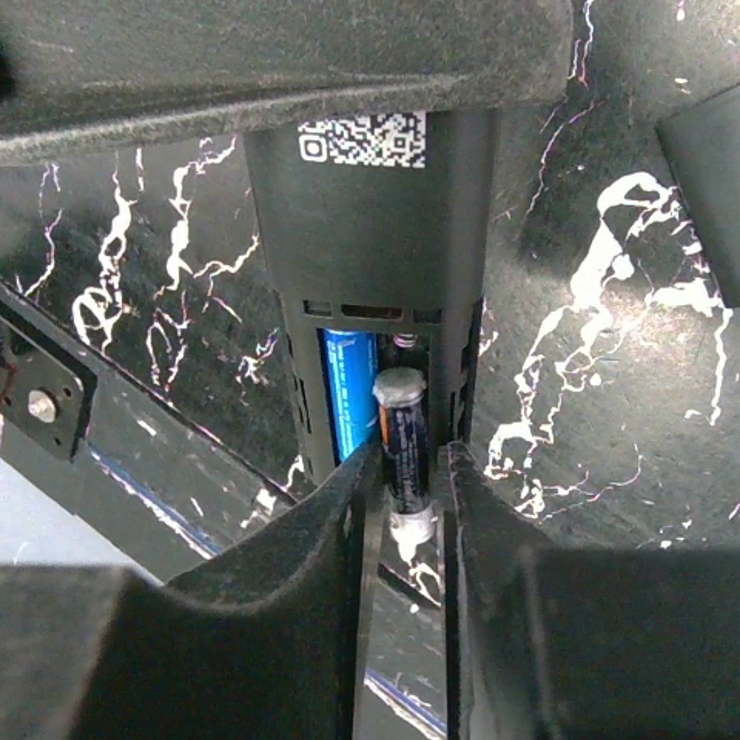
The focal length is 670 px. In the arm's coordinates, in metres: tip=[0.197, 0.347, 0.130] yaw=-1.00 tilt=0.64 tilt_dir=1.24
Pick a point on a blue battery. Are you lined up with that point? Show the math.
Blue battery: pixel (346, 387)
Spot straight below the gripper: (406, 455)
Error right in the picture ≈ -0.005 m
Error up in the picture ≈ 0.021 m
Picture right, in the arm's axes = (cos(yaw), sin(yaw)) = (cos(-1.00), sin(-1.00)) = (0.540, -0.841)
Picture up, in the arm's axes = (-sin(yaw), cos(yaw)) = (0.841, 0.540)
Move = error right × picture right + error up × picture up = -0.005 × (0.540, -0.841) + 0.021 × (0.841, 0.540) = (0.015, 0.016) m
Target = tip + move = (0.197, 0.347) + (0.015, 0.016) = (0.212, 0.363) m
Distance to move = √(0.015² + 0.016²) = 0.022 m
Lined up (within 0.02 m)? 0.022 ≥ 0.02, so no
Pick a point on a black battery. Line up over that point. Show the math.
Black battery: pixel (404, 444)
Spot straight below the gripper: (406, 455)
Error right in the picture ≈ 0.004 m
Error up in the picture ≈ 0.008 m
Picture right, in the arm's axes = (cos(yaw), sin(yaw)) = (cos(-1.00), sin(-1.00)) = (0.540, -0.841)
Picture up, in the arm's axes = (-sin(yaw), cos(yaw)) = (0.841, 0.540)
Move = error right × picture right + error up × picture up = 0.004 × (0.540, -0.841) + 0.008 × (0.841, 0.540) = (0.009, 0.001) m
Target = tip + move = (0.197, 0.347) + (0.009, 0.001) = (0.206, 0.348) m
Distance to move = √(0.009² + 0.001²) = 0.009 m
Already lined up (within 0.02 m)? 0.009 < 0.02, so yes
